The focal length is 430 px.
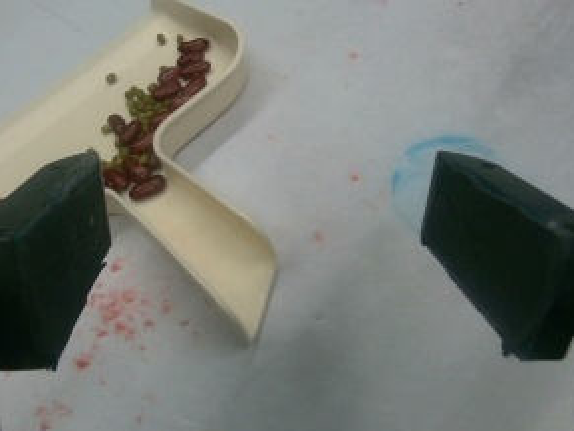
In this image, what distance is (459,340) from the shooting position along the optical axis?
0.134 metres

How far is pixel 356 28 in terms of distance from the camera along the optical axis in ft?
0.715

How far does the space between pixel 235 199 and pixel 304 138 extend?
0.133 ft

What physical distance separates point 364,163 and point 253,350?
8.3 centimetres

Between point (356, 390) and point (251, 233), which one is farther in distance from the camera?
point (251, 233)

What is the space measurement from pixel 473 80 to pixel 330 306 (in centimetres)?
11.7

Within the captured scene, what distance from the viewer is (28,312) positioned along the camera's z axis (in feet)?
0.225

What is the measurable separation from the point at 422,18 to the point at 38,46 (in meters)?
0.225

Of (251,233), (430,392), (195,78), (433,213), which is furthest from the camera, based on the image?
(195,78)

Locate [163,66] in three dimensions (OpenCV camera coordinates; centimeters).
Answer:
(-6.4, -7.7, 21.5)

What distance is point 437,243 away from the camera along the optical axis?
0.101 meters

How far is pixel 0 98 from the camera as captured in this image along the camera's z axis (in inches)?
9.12

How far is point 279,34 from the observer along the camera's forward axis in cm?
22.5

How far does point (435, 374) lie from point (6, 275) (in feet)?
0.377

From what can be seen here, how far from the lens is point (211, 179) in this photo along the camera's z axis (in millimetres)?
179

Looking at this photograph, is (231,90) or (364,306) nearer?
(364,306)

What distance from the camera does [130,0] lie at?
266 mm

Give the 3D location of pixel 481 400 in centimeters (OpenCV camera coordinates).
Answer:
(5.3, 5.1, 12.5)

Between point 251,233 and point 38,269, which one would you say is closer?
point 38,269

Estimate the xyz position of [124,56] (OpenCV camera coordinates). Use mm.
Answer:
(-92, -90, 234)

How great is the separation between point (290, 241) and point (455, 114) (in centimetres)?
8.6

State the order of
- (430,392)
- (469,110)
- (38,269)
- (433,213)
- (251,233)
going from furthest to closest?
(469,110) → (251,233) → (430,392) → (433,213) → (38,269)

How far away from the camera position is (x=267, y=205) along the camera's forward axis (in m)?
0.168
